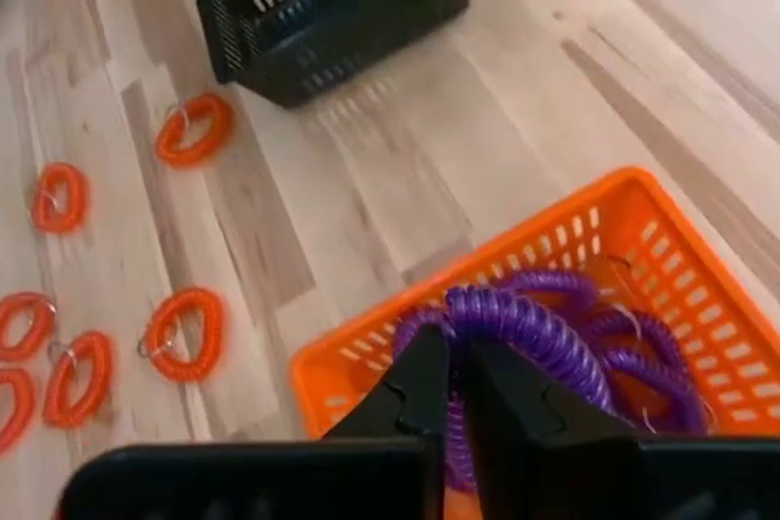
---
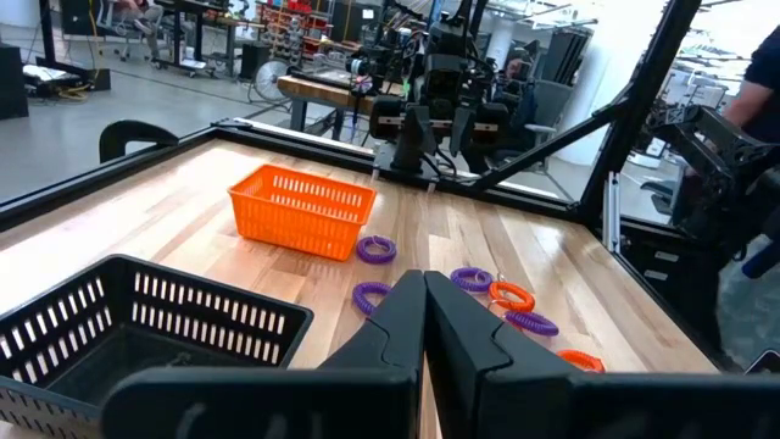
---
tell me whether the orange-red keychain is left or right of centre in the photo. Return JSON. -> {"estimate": "right"}
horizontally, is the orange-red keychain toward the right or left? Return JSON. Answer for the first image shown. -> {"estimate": "left"}
